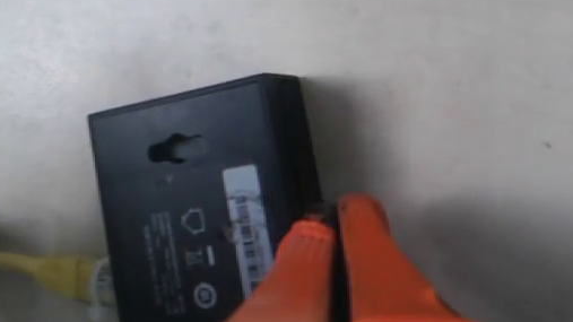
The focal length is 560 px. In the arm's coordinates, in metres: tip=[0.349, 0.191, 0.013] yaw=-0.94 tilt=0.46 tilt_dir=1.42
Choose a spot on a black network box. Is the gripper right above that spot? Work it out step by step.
Black network box: at (207, 172)
Spot straight below the gripper: (367, 225)
Offset right in the picture ≈ -0.032 m
Offset up in the picture ≈ 0.016 m
Picture right, in the arm's axes = (cos(yaw), sin(yaw)) = (cos(-0.94), sin(-0.94)) = (0.590, -0.808)
Picture up, in the arm's axes = (-sin(yaw), cos(yaw)) = (0.808, 0.590)
Move = offset right * picture right + offset up * picture up = -0.032 * (0.590, -0.808) + 0.016 * (0.808, 0.590) = (-0.006, 0.035) m
Goal = tip + move = (0.349, 0.191) + (-0.006, 0.035) = (0.343, 0.226) m
Distance to move = sqrt((-0.006)^2 + 0.035^2) = 0.036 m
Lined up (within 0.02 m)? 0.036 >= 0.02, so no
